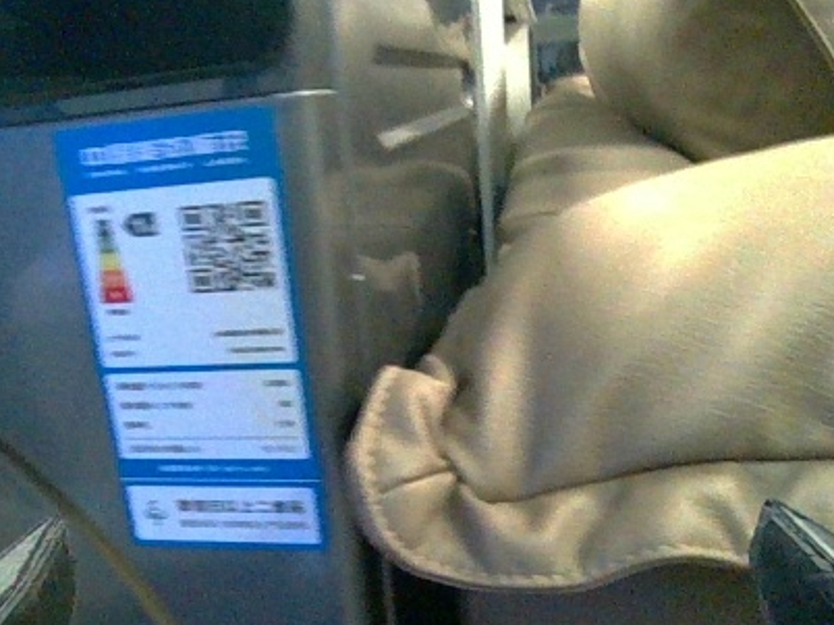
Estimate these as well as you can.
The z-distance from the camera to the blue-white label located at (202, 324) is 24.1 centimetres.
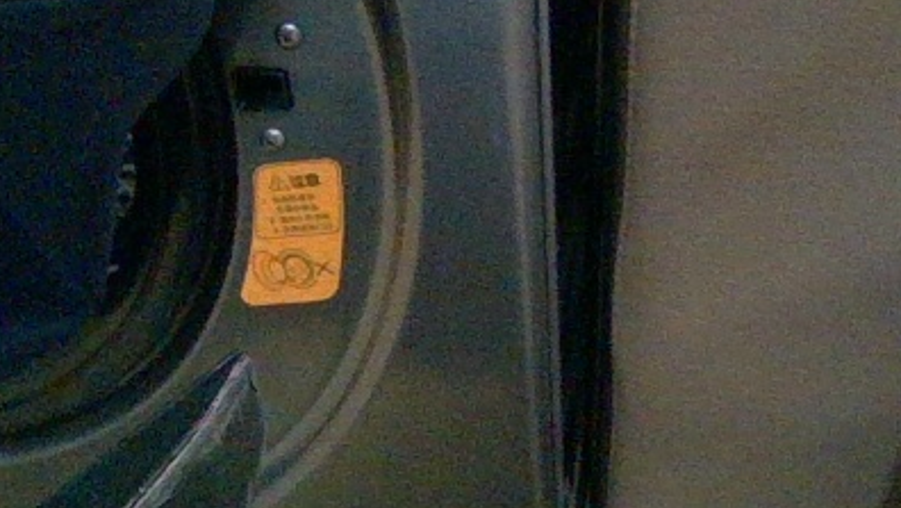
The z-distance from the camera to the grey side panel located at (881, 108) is 29.6 centimetres.
